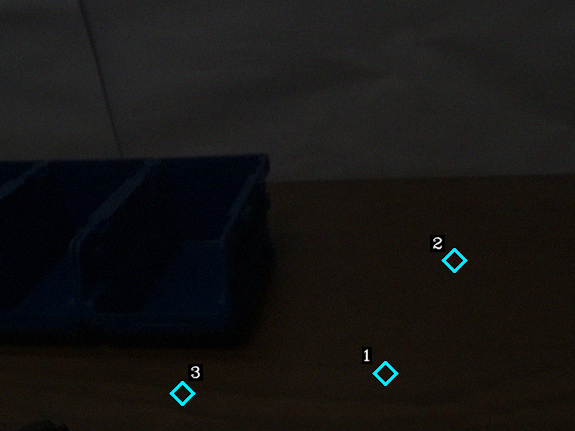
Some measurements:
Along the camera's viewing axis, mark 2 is forty-five centimetres out.
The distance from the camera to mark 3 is thirty-five centimetres.
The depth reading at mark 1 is thirty-four centimetres.
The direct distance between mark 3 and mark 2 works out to twenty-four centimetres.
